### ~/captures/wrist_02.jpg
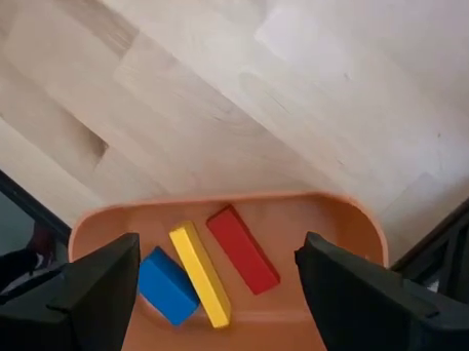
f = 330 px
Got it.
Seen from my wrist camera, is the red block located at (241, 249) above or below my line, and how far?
9.0 cm down

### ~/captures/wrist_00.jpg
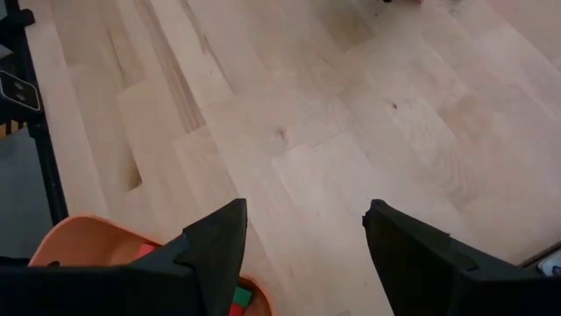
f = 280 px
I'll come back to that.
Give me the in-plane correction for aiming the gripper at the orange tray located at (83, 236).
19.2 cm to the left and 9.9 cm down

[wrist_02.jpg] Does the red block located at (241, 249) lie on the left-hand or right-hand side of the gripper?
right

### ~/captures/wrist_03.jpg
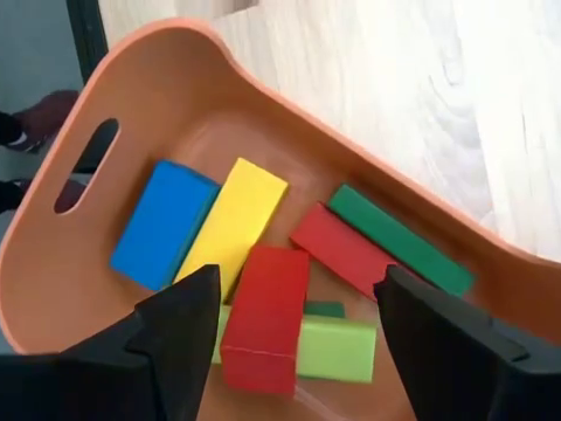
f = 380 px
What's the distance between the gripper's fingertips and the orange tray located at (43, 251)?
about 11.9 cm

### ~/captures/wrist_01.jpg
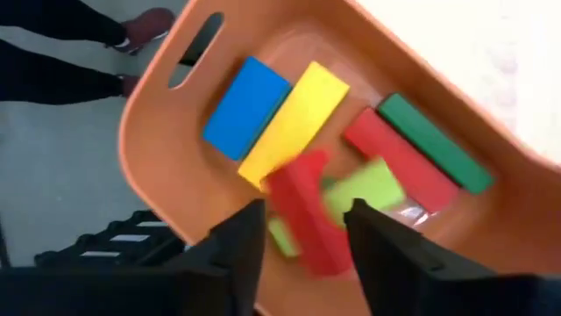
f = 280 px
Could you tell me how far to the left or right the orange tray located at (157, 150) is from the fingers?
8.2 cm to the left

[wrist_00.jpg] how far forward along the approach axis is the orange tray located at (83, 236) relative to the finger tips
about 11.9 cm

